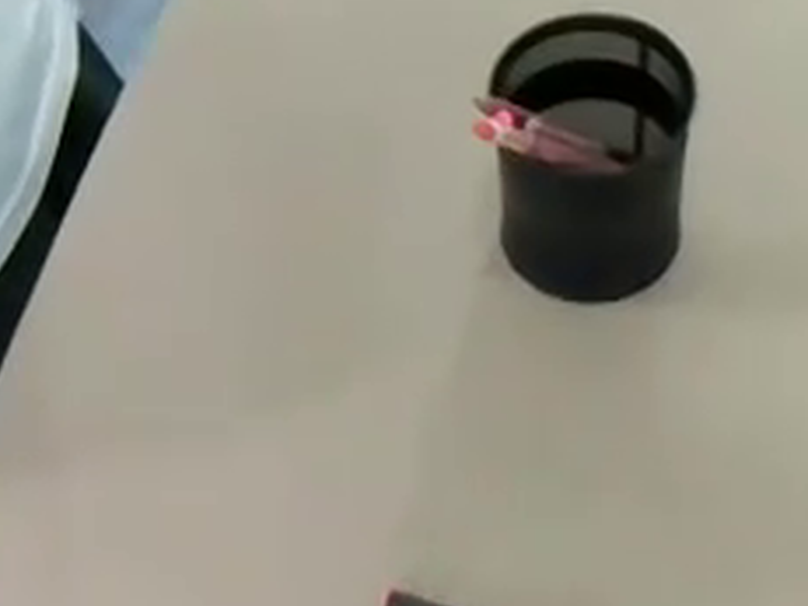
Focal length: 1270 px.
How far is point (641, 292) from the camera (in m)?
0.564
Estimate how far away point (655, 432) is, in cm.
53.2
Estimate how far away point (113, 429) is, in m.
0.544
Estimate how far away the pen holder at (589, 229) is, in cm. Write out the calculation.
Real size ≈ 12.2 cm
Edge pixels: (592, 15), (592, 299)
Size in pixels = 299 - 15 = 284 px
Depth = focal length * real size / size in pixels = 1270 * 12.2 / 284 = 54.6 cm
